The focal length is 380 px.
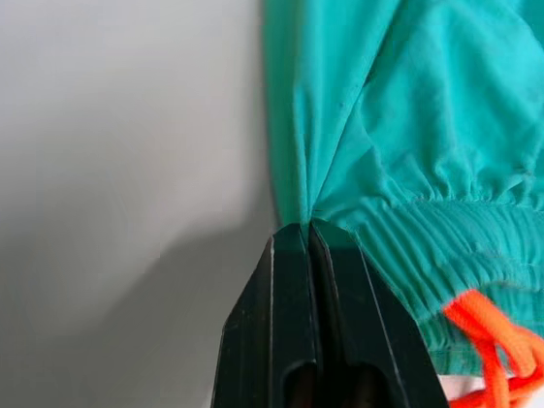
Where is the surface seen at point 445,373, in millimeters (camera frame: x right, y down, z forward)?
(47, 46, 101)

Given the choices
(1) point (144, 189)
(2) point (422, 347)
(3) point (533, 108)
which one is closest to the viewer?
(2) point (422, 347)

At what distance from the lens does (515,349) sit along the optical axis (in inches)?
3.54

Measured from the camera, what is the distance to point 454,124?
4.46 inches

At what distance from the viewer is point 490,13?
122mm

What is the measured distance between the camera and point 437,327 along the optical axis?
9.6 cm

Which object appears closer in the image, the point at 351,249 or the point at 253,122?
the point at 351,249

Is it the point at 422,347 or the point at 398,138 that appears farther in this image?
the point at 398,138

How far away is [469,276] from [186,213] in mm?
72

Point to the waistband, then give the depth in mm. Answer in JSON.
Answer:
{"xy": [459, 244], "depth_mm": 99}

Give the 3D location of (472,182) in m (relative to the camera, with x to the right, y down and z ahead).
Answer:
(0.063, -0.007, 0.116)

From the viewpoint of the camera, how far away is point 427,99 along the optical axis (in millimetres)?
109

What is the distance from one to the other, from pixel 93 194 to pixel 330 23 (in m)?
0.074

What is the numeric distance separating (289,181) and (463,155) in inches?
2.24

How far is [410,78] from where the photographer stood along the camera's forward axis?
108 millimetres

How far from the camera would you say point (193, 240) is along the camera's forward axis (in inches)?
3.63

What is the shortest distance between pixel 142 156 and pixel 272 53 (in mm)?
43

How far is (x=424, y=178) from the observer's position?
0.107 meters
